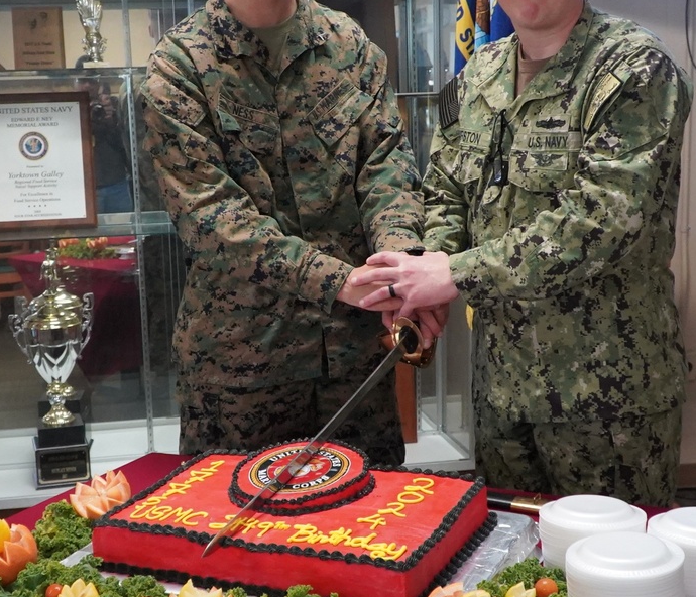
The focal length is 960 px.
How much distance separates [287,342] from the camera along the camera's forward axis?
2.00 meters

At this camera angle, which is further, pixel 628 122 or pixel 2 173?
pixel 2 173

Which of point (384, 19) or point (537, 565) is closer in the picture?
point (537, 565)

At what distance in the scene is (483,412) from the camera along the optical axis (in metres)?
1.83

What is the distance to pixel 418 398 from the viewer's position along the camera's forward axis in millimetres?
3022

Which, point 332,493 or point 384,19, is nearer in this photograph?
point 332,493

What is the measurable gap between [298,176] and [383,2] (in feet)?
3.16

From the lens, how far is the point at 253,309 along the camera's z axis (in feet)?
6.55

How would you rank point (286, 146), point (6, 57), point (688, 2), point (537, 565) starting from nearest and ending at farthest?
point (537, 565) < point (286, 146) < point (6, 57) < point (688, 2)

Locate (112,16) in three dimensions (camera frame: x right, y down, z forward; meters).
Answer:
(-0.65, -0.78, 2.63)

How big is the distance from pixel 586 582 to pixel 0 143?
2.05 m

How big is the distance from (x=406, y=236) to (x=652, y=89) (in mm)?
512

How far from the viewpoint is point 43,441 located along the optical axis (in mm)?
2681

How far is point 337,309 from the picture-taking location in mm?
2002

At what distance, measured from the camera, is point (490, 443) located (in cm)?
182

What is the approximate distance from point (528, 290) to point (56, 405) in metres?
1.63

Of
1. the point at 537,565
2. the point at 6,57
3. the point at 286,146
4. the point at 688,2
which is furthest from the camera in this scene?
the point at 688,2

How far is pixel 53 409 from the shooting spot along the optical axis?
2727 mm

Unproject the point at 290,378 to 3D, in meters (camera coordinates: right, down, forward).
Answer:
(-0.12, 0.17, 2.01)

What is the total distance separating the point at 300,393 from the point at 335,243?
0.33m

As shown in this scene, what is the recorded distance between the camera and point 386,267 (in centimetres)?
172

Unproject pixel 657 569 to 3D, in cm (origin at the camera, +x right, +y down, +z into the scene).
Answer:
(33, 29, 106)

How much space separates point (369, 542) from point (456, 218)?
88 centimetres
